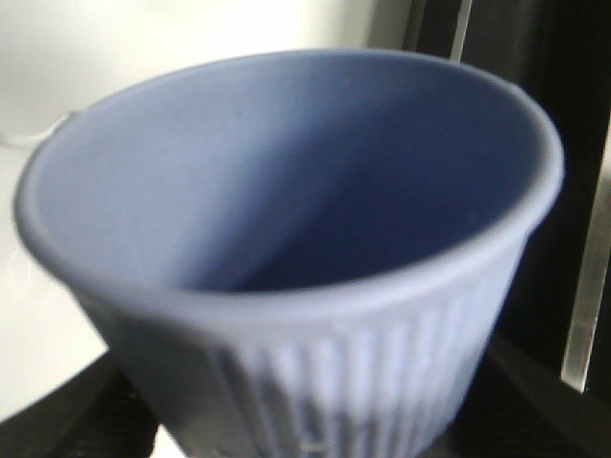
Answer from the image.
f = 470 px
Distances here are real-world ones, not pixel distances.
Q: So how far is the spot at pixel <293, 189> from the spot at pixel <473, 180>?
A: Approx. 0.046 meters
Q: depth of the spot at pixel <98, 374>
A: Approx. 0.083 meters
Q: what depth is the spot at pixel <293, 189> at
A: Approx. 0.121 meters
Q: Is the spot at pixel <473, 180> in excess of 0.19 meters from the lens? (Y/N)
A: N
